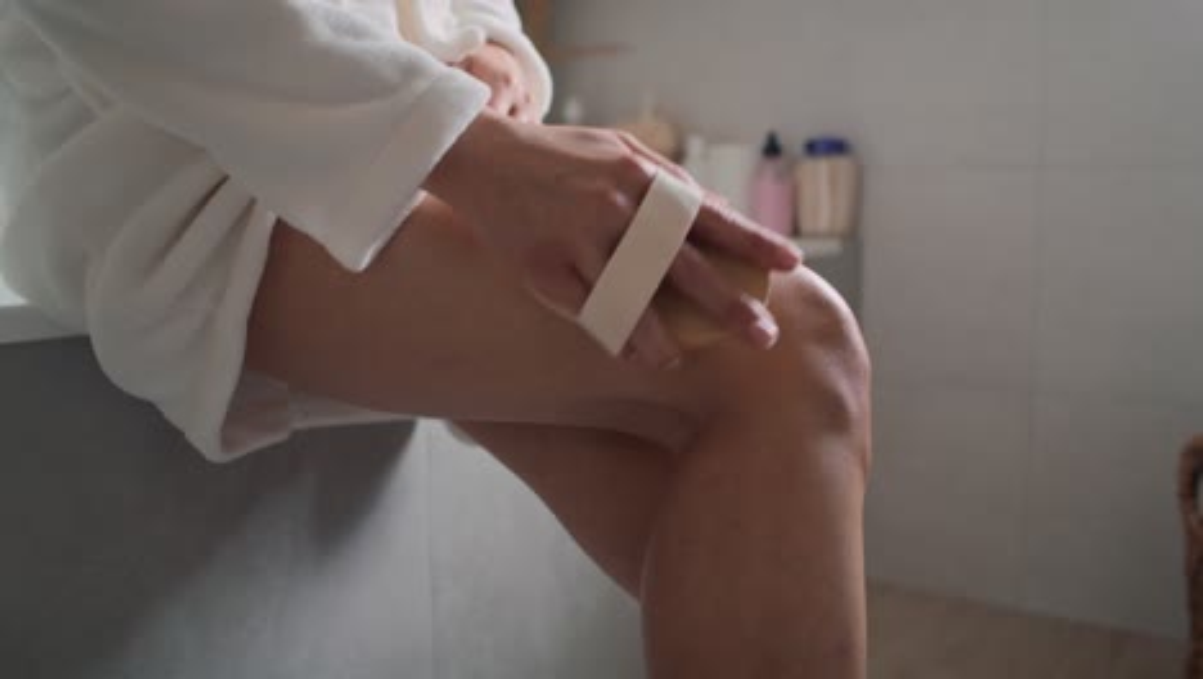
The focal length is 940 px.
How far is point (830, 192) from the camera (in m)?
1.554
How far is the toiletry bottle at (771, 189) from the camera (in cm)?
160.2
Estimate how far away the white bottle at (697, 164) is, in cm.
169.5
